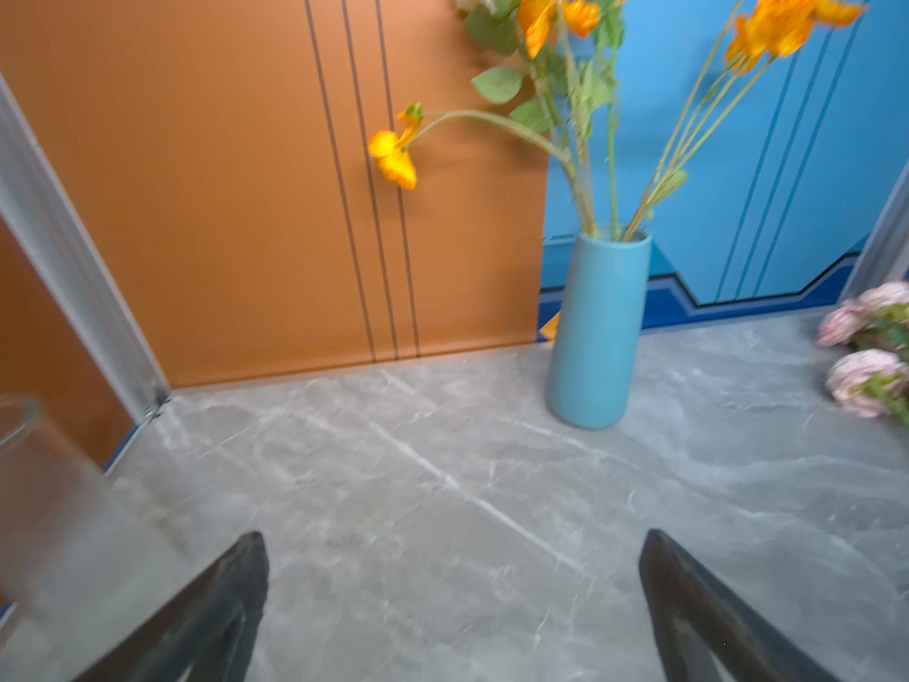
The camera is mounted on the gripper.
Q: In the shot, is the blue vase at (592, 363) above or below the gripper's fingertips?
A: Above.
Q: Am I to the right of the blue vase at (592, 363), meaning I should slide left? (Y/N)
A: N.
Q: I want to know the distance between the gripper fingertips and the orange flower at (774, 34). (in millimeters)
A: 409 millimeters.
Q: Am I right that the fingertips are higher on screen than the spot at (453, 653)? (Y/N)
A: Y.
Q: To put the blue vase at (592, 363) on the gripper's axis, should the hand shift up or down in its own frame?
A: Down.
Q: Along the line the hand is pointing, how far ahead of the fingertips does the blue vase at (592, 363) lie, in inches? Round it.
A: 12 inches.
